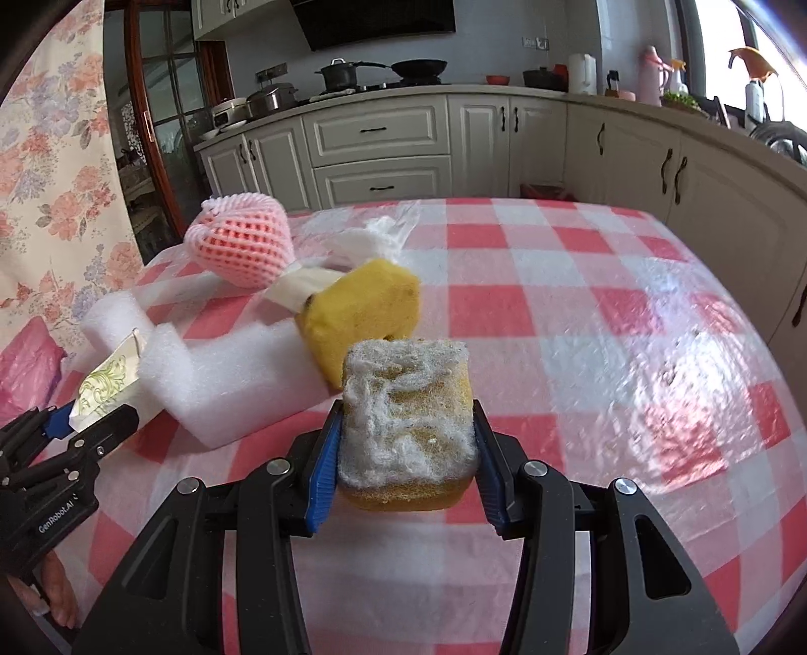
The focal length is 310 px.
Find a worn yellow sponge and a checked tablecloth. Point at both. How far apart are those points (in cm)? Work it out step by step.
Worn yellow sponge: pixel (406, 429), depth ≈ 9.7 cm
Checked tablecloth: pixel (579, 322), depth ≈ 19.1 cm
Offset across the image ≈ 12.6 cm
Depth offset = 19.1 - 9.7 = 9.4 cm
Total distance = sqrt(offset across the image^2 + depth offset^2) = sqrt(12.6^2 + 9.4^2) = 15.7 cm
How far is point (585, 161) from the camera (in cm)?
101.9
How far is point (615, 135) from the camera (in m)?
0.721
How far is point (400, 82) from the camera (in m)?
1.258
